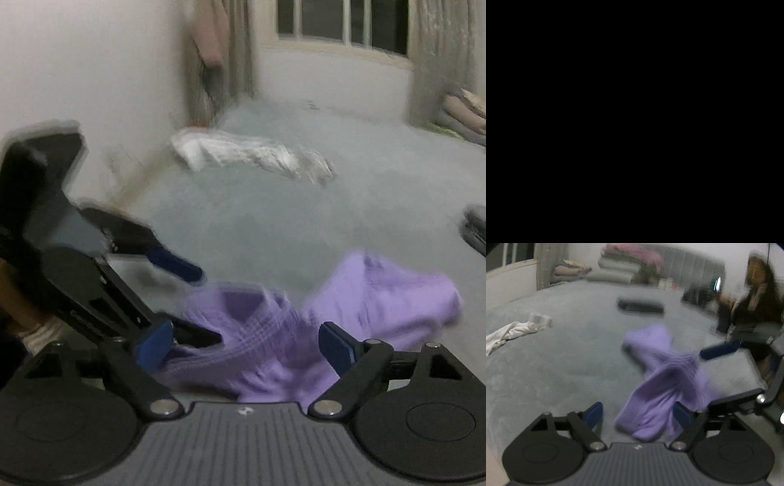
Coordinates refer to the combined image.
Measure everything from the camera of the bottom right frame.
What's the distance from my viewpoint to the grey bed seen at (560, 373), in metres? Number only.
0.186
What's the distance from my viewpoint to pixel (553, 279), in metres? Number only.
1.685
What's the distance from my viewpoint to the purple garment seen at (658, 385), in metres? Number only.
0.161
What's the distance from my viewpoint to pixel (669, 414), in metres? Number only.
0.145
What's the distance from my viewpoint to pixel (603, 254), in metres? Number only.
1.203
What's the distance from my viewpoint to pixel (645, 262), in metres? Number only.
1.080
